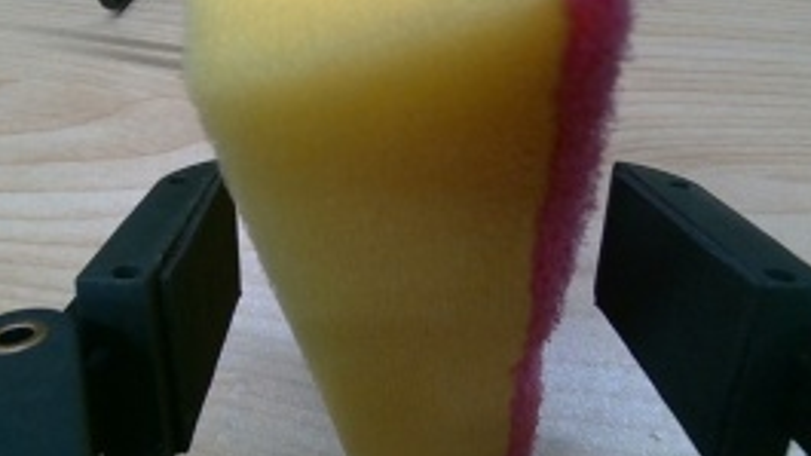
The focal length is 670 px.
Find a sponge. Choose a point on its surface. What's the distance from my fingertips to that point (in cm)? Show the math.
Where the fingertips would meet: at (418, 225), depth ≈ 11.2 cm
Sponge: at (402, 56), depth ≈ 4.5 cm
Ahead = object depth - fingertip depth = 4.5 - 11.2 = -6.7 cm
Right of the fingertips ≈ -0.6 cm
Down from the fingertips ≈ -1.5 cm
Straight-line distance = √(ahead² + right² + down²) = √((-6.7)² + (-0.6)² + (-1.5)²) = 6.9 cm
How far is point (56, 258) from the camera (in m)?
0.171
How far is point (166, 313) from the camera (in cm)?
7.3
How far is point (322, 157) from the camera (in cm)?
5.1
